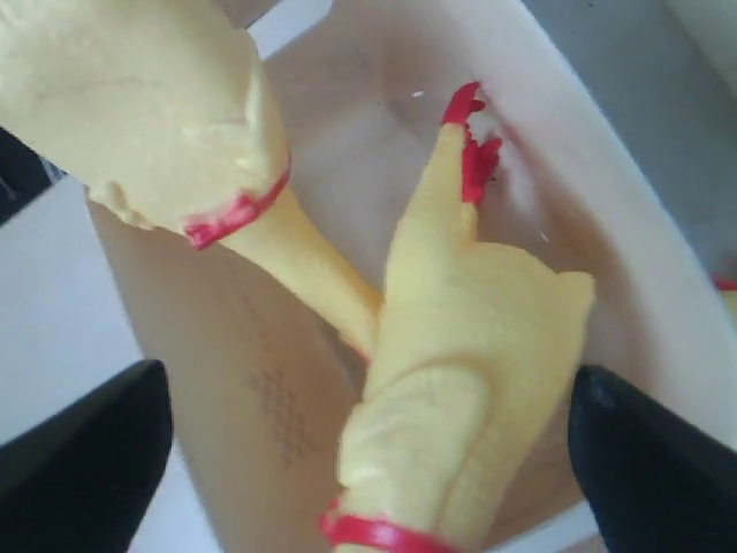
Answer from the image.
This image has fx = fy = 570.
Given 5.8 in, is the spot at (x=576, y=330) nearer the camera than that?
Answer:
Nope
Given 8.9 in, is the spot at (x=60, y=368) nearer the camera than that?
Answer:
Nope
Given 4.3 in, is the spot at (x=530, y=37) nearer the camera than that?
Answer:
Nope
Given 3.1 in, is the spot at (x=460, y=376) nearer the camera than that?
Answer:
Nope
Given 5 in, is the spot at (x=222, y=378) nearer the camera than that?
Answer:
Nope
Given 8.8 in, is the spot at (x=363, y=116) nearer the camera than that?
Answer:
Nope
